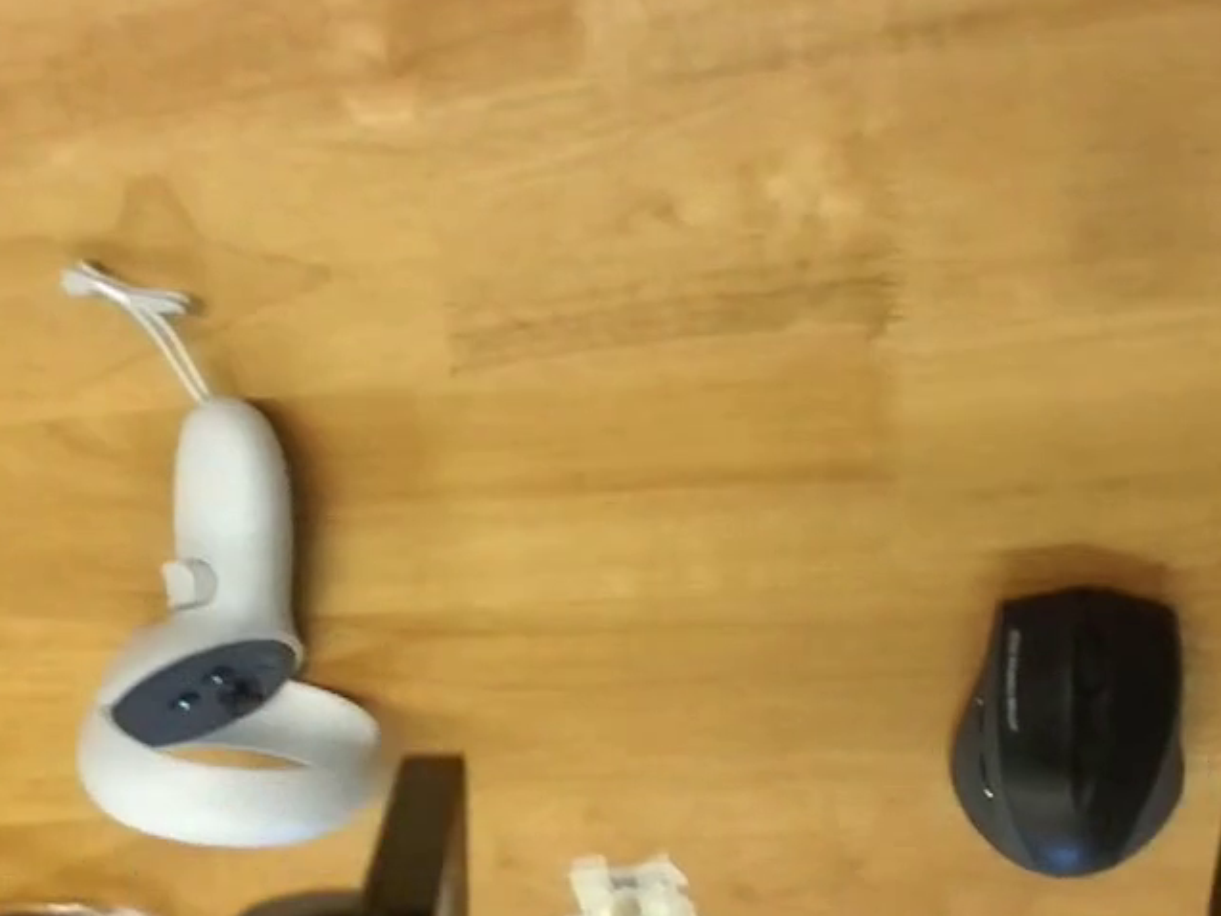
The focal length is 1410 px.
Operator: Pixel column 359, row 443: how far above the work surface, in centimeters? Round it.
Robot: 0 cm.
